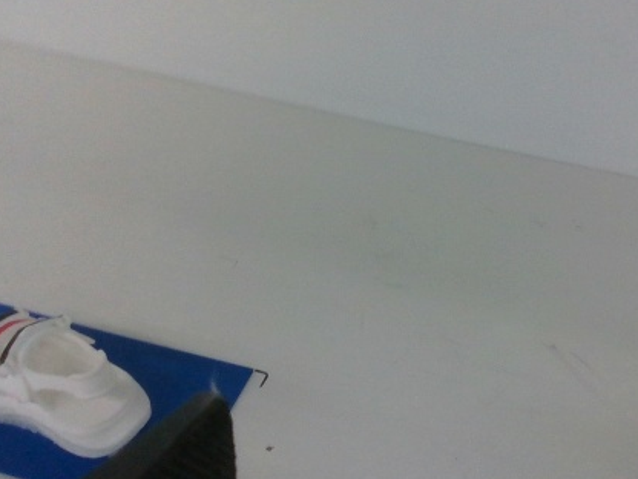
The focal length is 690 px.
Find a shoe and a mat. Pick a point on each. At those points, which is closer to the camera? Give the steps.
Shoe: at (49, 386), depth ≈ 35.2 cm
Mat: at (180, 369), depth ≈ 40.9 cm
Compare the depths: 35.2 < 40.9
Answer: shoe
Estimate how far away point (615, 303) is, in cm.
47.7
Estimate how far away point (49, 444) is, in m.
0.363
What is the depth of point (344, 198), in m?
0.547
